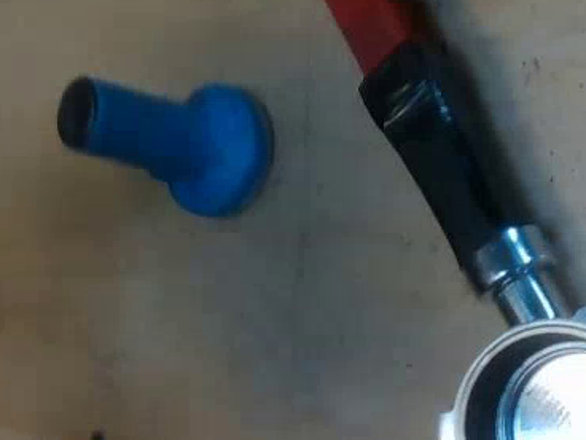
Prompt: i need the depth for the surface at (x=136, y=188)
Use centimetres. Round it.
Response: 43 centimetres.

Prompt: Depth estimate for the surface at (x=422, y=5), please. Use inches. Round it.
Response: 13 inches.

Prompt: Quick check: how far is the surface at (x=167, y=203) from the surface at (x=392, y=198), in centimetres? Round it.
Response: 12 centimetres.

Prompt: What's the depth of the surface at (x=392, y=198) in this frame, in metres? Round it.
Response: 0.33 metres.

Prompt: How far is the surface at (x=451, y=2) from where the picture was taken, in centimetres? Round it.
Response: 32 centimetres.

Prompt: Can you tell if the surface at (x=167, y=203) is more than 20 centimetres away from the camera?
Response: Yes.

